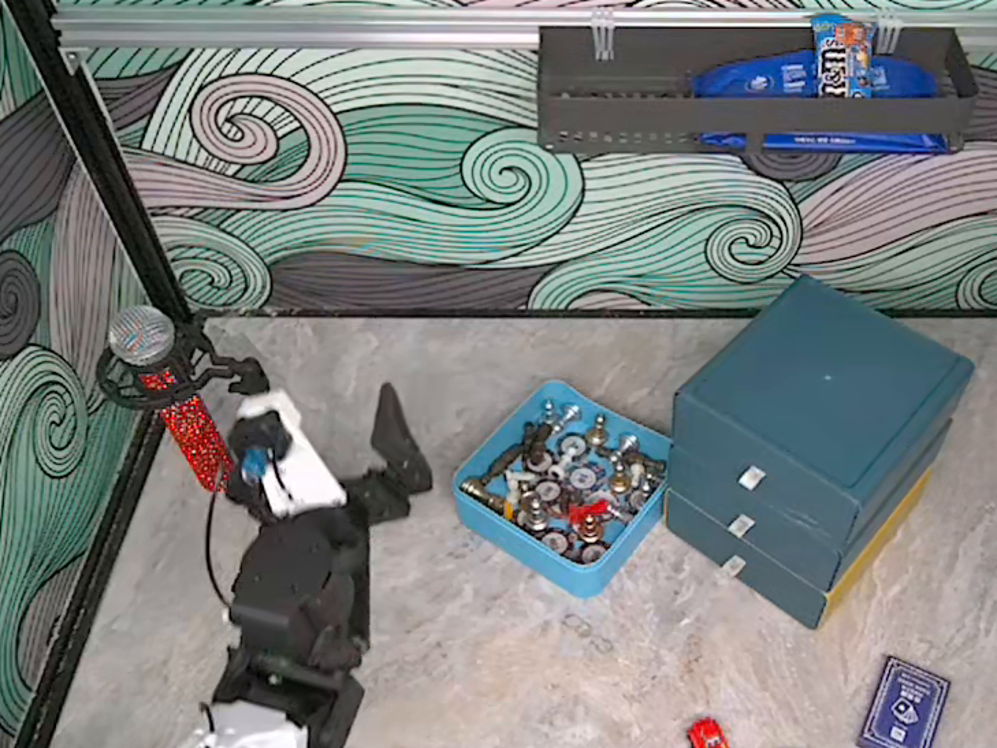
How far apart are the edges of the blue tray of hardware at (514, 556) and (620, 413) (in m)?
0.211
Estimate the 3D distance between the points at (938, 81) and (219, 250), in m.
0.837
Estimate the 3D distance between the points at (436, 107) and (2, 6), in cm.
41.3
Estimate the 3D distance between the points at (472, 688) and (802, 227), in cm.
65.5
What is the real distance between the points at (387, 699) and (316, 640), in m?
0.312
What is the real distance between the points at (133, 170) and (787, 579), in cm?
83.8
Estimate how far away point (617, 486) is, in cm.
106.2
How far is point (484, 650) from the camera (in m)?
0.953
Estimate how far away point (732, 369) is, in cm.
88.8
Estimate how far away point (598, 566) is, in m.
0.956
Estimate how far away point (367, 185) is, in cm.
114.9
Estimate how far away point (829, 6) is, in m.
0.970
